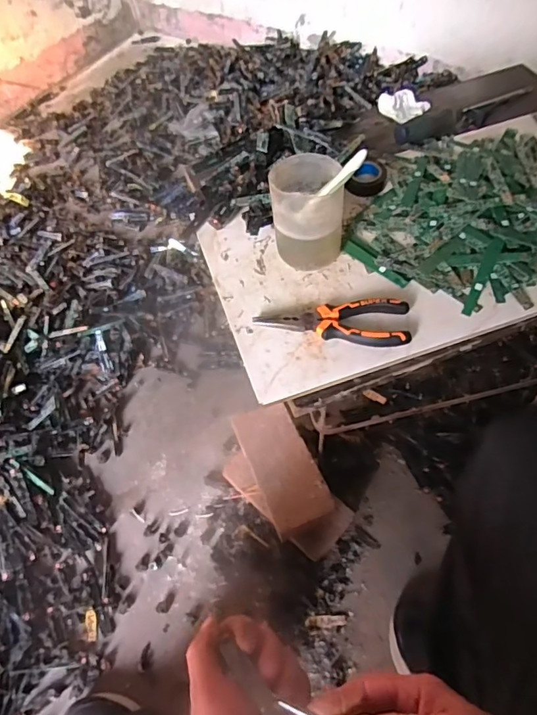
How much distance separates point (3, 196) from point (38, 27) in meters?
0.554

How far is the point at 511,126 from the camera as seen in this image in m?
0.646

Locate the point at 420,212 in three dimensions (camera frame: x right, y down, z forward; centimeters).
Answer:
(17.4, -16.6, 55.8)

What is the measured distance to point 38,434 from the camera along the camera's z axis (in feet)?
2.901

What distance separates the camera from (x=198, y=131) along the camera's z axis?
4.405 ft

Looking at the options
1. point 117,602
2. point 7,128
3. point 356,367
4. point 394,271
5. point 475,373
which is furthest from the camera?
point 7,128

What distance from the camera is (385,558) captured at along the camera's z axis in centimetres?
78.3

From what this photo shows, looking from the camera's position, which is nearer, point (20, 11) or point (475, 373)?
point (475, 373)

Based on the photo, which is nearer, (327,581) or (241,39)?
(327,581)

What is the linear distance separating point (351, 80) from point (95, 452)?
114.3cm

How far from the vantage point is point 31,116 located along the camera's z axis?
1428 millimetres

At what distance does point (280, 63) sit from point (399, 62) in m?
0.335

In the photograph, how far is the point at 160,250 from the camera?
1.128 m

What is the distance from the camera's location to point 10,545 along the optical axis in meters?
0.806

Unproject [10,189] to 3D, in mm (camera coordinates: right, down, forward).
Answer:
(-659, -430, 1247)

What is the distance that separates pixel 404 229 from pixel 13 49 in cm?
138.5

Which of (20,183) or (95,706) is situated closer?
(95,706)

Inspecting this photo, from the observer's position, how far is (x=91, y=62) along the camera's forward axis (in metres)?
1.542

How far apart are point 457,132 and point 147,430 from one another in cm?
71.6

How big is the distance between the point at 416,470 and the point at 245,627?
551 millimetres

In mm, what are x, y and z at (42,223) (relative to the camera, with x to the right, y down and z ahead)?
(-566, -337, 1219)

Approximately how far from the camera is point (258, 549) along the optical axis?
0.798 meters

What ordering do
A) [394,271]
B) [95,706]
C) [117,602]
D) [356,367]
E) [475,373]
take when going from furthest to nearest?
[475,373]
[117,602]
[95,706]
[394,271]
[356,367]
